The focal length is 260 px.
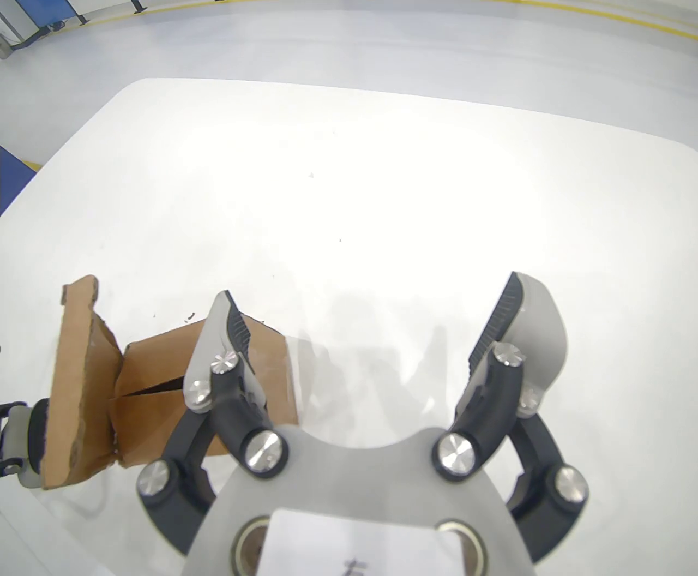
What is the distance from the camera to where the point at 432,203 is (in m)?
0.286

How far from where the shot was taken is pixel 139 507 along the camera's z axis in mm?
188

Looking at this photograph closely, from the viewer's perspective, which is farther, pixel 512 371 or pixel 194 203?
pixel 194 203

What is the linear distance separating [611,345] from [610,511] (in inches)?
4.69

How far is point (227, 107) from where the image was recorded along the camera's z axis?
16.19 inches

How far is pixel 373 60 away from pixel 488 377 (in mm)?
2197

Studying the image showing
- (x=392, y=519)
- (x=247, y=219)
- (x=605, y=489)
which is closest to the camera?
(x=392, y=519)

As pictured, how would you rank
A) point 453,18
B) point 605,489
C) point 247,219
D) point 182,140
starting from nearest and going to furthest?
point 605,489 < point 247,219 < point 182,140 < point 453,18

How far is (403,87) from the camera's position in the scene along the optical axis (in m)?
1.538

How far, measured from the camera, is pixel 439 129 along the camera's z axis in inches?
13.20

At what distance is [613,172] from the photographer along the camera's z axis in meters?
0.280

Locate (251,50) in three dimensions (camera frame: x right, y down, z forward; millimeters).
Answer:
(-824, -1767, 1954)

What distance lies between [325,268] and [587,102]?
1.881 meters

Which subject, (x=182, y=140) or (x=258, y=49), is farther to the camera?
(x=258, y=49)

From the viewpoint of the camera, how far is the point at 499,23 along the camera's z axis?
179.0cm

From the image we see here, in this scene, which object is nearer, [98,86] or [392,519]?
[392,519]

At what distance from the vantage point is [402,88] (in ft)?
5.034

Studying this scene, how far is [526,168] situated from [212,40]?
3016mm

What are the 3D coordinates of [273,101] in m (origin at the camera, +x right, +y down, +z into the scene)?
(-0.130, -0.275, 0.403)

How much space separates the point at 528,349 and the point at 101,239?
1.487 feet

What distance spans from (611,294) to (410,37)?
2340 mm

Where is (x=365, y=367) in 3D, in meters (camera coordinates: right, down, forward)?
(0.009, 0.076, 0.219)

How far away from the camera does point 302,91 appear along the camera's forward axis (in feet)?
1.335
